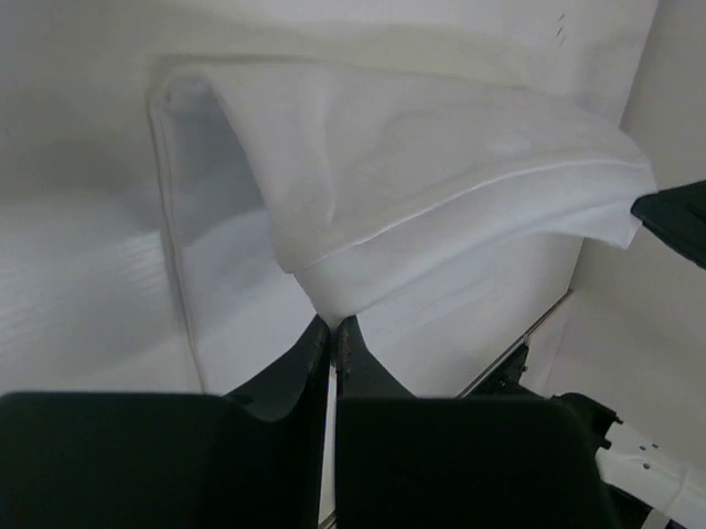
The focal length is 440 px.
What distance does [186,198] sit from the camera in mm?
185

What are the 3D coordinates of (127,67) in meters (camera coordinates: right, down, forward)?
(-0.079, -0.071, 0.150)

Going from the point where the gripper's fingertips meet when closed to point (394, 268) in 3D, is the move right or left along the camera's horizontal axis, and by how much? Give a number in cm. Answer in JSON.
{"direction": "right", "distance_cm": 2.0}

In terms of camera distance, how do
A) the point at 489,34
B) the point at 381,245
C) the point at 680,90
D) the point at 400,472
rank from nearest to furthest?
the point at 400,472 < the point at 381,245 < the point at 489,34 < the point at 680,90

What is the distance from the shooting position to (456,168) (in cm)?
18.4

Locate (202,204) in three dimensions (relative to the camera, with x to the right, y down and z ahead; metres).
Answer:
(-0.066, -0.028, 0.191)

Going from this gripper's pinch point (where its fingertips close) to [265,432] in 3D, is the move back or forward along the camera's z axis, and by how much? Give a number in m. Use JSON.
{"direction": "back", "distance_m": 0.105}

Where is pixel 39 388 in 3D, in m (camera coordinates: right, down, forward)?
(-0.123, 0.047, 0.168)

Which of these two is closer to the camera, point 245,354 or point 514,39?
point 245,354

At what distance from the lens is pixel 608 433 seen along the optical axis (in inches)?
19.79

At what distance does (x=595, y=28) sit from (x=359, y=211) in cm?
43.6

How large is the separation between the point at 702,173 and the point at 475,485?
75.2cm

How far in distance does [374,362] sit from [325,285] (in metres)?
0.039

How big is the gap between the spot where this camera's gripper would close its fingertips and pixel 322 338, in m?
0.034

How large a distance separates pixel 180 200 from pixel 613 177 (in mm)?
253

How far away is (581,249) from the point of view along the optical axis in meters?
0.742

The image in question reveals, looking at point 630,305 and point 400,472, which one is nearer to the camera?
point 400,472

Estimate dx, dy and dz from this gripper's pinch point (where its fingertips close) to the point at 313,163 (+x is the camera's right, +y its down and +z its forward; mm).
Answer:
(-8, -53, 3)

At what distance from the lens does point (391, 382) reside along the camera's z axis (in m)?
0.087

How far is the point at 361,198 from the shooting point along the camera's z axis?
5.95 inches

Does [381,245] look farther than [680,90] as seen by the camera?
No

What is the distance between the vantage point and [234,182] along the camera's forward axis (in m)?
0.198

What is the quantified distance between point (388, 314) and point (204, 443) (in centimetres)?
31.2

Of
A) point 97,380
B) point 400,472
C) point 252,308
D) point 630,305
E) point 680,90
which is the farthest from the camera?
point 630,305

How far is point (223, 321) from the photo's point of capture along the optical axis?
0.223 metres

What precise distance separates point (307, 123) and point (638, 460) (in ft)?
1.735

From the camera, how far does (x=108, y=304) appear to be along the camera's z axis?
0.577ft
